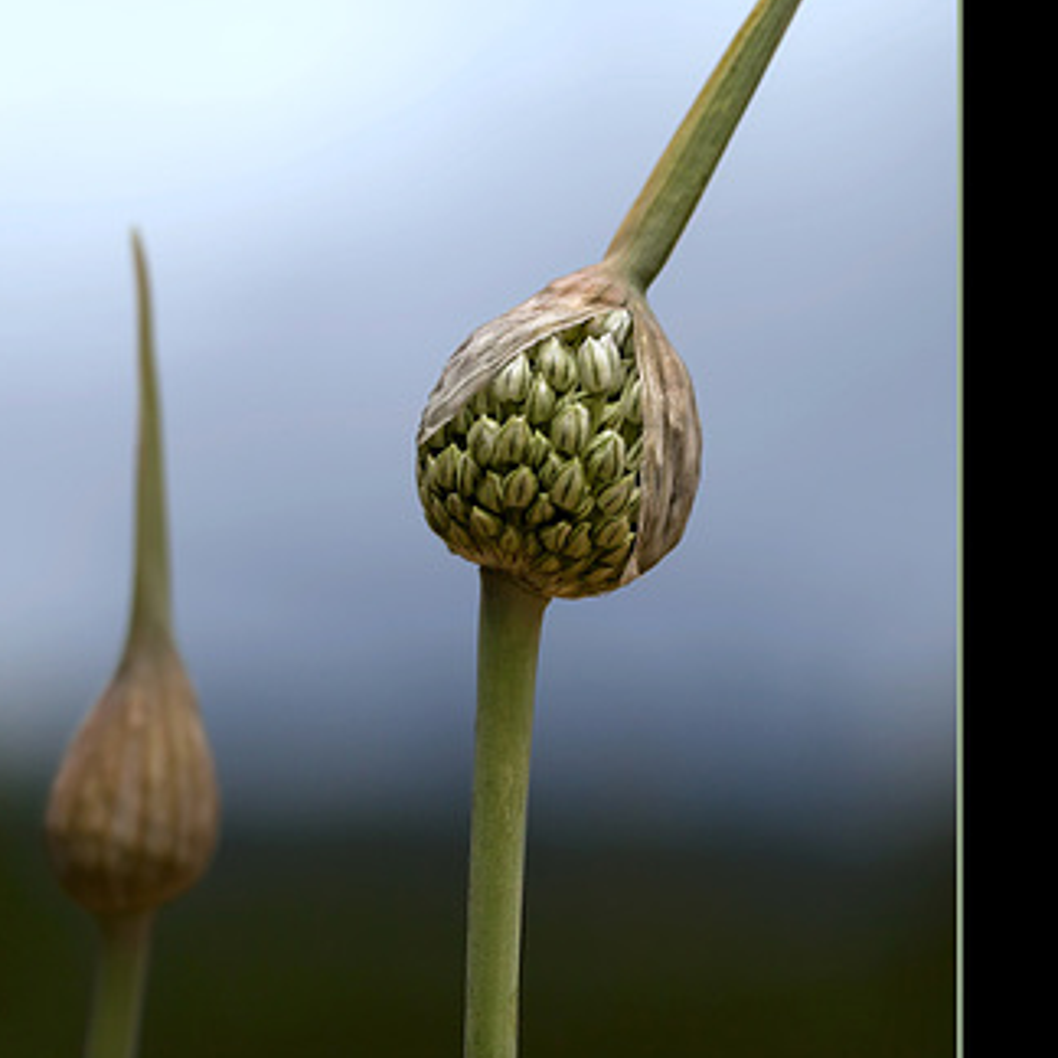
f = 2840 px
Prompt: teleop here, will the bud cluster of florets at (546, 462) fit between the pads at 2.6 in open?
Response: yep

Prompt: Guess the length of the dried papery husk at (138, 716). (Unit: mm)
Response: 111 mm end to end.

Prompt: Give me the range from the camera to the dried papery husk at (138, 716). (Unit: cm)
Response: Around 46.4 cm.

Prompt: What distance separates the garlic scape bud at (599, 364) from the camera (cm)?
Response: It's 46.7 cm away.

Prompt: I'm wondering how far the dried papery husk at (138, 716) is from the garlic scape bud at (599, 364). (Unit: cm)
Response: My estimate is 9.5 cm.

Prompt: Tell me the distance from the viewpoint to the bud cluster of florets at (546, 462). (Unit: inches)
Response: Maybe 18.4 in.

